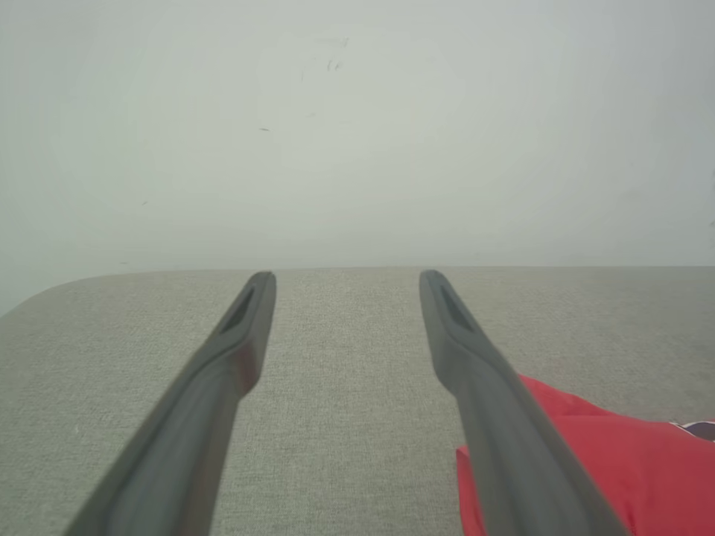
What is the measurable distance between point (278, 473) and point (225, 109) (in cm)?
51.0

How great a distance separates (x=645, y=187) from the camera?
2.090 feet

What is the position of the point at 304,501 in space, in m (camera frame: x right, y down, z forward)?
(-0.031, 0.136, 0.214)

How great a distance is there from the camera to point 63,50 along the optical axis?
0.500 m

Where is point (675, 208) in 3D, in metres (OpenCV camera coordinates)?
(0.599, -0.111, 0.658)

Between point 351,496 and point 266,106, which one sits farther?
point 266,106

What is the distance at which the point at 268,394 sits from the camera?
0.282 m

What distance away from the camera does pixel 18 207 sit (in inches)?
23.63

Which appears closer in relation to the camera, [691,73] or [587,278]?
[587,278]

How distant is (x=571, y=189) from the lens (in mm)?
631

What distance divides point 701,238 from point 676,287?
0.372 meters

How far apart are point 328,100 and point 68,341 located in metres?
0.449

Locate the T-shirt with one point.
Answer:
(631, 476)

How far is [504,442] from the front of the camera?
6.1 centimetres

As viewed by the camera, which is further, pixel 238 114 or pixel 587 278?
pixel 238 114

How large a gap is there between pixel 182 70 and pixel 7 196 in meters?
0.376

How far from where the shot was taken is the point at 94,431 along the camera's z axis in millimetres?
253

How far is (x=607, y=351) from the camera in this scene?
12.93 inches
